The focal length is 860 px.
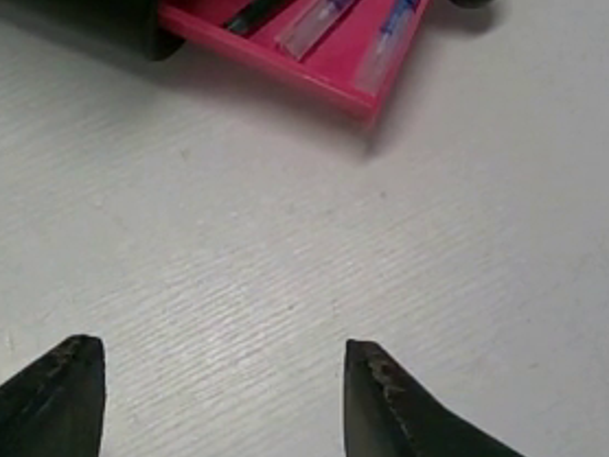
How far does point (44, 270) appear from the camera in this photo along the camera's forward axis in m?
0.37

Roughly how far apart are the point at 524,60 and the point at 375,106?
0.296ft

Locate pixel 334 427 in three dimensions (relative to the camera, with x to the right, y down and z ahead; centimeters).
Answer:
(1.2, 8.1, 34.9)

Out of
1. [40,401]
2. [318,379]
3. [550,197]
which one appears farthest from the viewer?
[550,197]

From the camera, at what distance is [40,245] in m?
0.37

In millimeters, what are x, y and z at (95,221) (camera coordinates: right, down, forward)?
(-92, -3, 375)

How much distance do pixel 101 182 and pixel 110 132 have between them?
0.081 feet

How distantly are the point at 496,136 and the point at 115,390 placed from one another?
0.659 ft

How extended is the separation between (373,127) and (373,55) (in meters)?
0.03

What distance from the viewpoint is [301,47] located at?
38.8cm

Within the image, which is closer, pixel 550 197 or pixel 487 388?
pixel 487 388

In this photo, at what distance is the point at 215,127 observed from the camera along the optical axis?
39.1cm

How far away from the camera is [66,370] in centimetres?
12.1

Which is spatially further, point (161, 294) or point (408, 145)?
point (408, 145)

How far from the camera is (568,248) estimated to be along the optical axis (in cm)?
37.7

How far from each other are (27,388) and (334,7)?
309mm

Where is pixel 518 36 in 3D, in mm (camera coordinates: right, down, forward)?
(99, -89, 409)

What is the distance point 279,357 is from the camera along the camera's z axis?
0.36 metres

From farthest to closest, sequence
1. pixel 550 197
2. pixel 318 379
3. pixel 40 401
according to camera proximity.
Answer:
pixel 550 197, pixel 318 379, pixel 40 401

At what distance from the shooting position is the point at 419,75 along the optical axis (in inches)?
15.82

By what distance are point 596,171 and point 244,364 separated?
177 mm

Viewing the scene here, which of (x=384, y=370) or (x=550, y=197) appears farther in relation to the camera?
(x=550, y=197)

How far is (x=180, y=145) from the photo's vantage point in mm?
388
